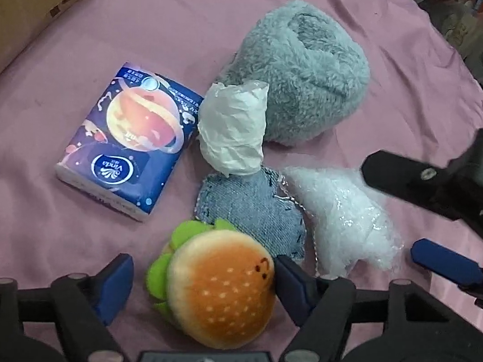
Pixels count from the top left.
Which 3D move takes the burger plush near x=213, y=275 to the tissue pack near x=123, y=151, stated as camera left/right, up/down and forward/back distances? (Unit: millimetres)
Left 40 mm; up 46 mm; forward 34 mm.
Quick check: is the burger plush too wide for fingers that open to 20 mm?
Yes.
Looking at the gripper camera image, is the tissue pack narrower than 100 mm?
Yes.
